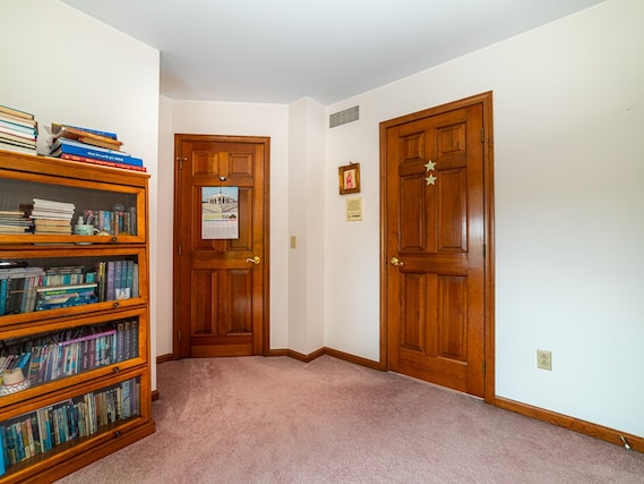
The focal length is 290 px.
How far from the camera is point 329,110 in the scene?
3007 mm

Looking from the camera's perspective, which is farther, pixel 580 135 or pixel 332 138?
pixel 332 138

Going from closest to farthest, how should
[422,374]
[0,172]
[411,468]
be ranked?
[0,172] → [411,468] → [422,374]

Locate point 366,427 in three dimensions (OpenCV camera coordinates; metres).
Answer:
(0.27, 1.13, 1.78)

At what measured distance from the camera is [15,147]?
1291mm

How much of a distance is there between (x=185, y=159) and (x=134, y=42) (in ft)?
3.34

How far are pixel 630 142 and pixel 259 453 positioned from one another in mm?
2661

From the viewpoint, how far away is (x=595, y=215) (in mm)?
1732

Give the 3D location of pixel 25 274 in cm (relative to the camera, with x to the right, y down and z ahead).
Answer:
(-140, 16, 136)

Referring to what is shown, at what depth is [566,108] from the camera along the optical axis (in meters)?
1.82

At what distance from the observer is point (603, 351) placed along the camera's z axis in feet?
5.58

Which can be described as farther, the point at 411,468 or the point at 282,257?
the point at 282,257

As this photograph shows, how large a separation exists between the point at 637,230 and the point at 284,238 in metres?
2.52

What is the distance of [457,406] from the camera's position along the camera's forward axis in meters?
2.02

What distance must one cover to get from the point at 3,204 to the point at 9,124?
36cm

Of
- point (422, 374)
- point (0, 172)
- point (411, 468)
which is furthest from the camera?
point (422, 374)

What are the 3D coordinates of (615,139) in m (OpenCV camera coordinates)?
(1.67, -0.58, 1.68)

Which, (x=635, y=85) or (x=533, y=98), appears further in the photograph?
(x=533, y=98)

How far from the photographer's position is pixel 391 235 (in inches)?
101

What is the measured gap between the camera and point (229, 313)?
2894mm

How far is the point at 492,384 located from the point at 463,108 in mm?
2007

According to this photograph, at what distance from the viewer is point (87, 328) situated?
1.55 meters

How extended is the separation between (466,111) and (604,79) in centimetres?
74
